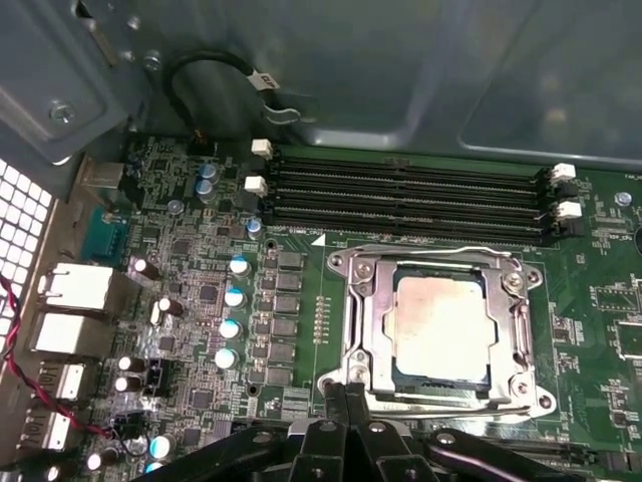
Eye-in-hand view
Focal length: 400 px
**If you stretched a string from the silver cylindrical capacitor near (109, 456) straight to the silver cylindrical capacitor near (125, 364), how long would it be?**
3.6 cm

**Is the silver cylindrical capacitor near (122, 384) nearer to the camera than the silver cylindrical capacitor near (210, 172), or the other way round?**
the silver cylindrical capacitor near (122, 384)

